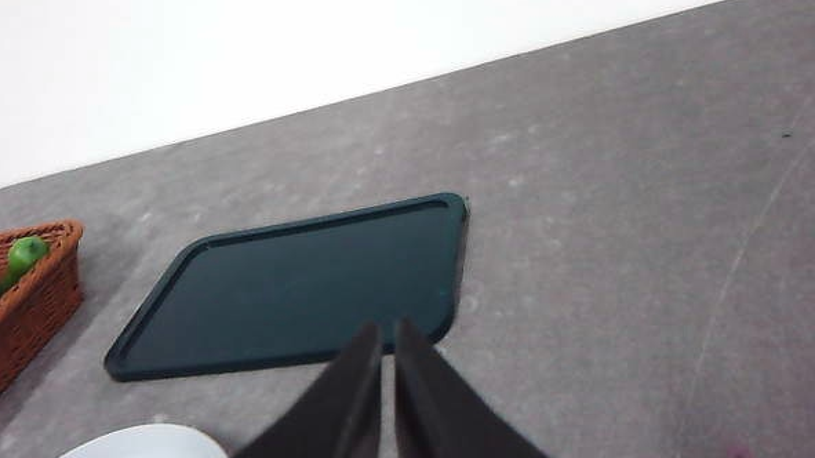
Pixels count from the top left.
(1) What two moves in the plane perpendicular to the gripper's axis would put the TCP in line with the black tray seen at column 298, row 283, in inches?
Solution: left: 2.6 inches, down: 6.4 inches
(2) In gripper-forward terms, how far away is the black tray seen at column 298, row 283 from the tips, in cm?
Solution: around 30.6 centimeters
